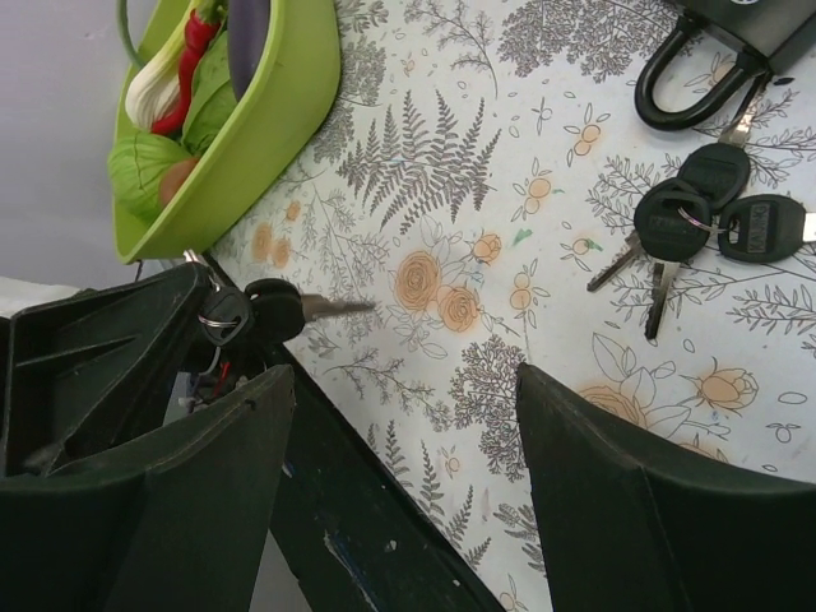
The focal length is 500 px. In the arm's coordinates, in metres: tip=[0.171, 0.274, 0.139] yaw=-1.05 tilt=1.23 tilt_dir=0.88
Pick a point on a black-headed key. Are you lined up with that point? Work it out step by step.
Black-headed key: pixel (763, 228)
Spot straight below the gripper: (594, 391)
Error right in the image ~ 0.076 m
Error up in the image ~ 0.058 m
Image right, in the arm's axes = (cos(yaw), sin(yaw)) = (cos(-1.05), sin(-1.05)) = (0.498, -0.867)
Image up, in the arm's axes = (-sin(yaw), cos(yaw)) = (0.867, 0.498)
Move = error right * image right + error up * image up = 0.076 * (0.498, -0.867) + 0.058 * (0.867, 0.498) = (0.088, -0.037) m
Goal = tip + move = (0.171, 0.274) + (0.088, -0.037) = (0.259, 0.237) m
Length of the move = sqrt(0.088**2 + (-0.037)**2) = 0.095 m
Lined up (within 0.02 m)? 0.095 >= 0.02, so no
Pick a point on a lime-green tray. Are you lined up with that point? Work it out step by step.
Lime-green tray: pixel (284, 105)
Spot straight below the gripper: (594, 391)
Error right in the image ~ -0.199 m
Error up in the image ~ 0.219 m
Image right, in the arm's axes = (cos(yaw), sin(yaw)) = (cos(-1.05), sin(-1.05)) = (0.498, -0.867)
Image up, in the arm's axes = (-sin(yaw), cos(yaw)) = (0.867, 0.498)
Move = error right * image right + error up * image up = -0.199 * (0.498, -0.867) + 0.219 * (0.867, 0.498) = (0.091, 0.282) m
Goal = tip + move = (0.171, 0.274) + (0.091, 0.282) = (0.262, 0.556) m
Length of the move = sqrt(0.091**2 + 0.282**2) = 0.296 m
Lined up (within 0.02 m)? 0.296 >= 0.02, so no
